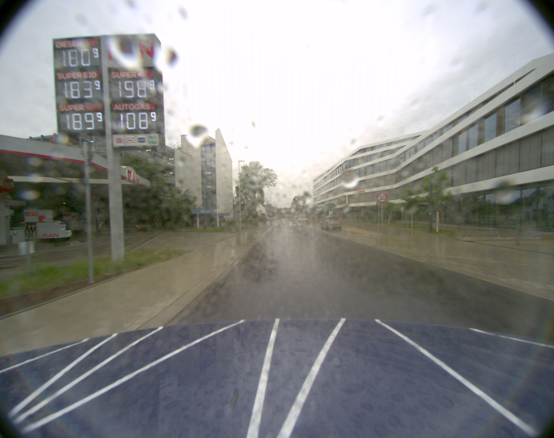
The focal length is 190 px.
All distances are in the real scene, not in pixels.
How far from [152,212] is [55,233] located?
1365 centimetres

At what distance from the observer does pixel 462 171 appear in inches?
1037

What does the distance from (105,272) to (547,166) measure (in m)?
29.3

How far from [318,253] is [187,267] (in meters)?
5.56

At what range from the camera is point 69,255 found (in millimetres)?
9448

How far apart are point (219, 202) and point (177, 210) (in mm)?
15184

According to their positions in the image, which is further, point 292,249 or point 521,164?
point 521,164

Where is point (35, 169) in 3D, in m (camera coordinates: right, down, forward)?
(-14.16, -3.00, 11.37)

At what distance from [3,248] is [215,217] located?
3039 centimetres

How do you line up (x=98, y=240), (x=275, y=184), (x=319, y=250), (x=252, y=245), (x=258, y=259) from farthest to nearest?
(x=275, y=184), (x=98, y=240), (x=252, y=245), (x=319, y=250), (x=258, y=259)

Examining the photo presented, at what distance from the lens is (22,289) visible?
417 cm

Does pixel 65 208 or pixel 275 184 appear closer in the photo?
pixel 65 208

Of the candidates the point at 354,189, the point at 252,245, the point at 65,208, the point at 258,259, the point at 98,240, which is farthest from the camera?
the point at 354,189

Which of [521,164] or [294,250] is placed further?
[521,164]

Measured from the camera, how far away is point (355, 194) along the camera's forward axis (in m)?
67.3

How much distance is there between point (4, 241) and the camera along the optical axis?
1118 cm

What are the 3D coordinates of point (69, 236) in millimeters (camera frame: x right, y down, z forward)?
(-14935, 1110, 13899)

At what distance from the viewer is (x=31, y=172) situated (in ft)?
39.4

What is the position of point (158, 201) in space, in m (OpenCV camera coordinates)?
(-15.48, -2.52, 25.17)

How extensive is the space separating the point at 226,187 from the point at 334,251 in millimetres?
41190

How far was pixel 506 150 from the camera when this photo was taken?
1980cm

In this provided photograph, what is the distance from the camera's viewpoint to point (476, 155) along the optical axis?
23155 millimetres

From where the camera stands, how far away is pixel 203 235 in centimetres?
1886
